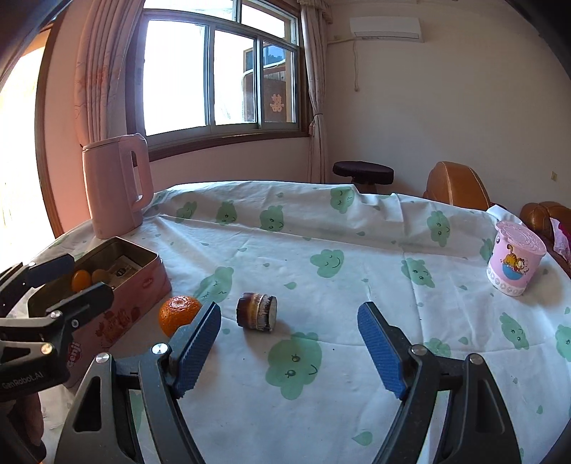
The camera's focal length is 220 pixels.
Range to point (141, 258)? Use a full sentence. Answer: Along the camera's viewing axis, point (141, 258) is 25.5 centimetres out.
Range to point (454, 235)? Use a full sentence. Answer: Along the camera's viewing axis, point (454, 235) is 28.7 centimetres out.
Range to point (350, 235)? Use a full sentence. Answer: Along the camera's viewing axis, point (350, 235) is 33.2 centimetres out.
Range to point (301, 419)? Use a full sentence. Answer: Along the camera's viewing axis, point (301, 419) is 11.8 centimetres out.
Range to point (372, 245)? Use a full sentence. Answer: Along the camera's viewing axis, point (372, 245) is 32.0 centimetres out.
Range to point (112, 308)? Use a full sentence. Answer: Along the camera's viewing axis, point (112, 308) is 16.1 centimetres out.
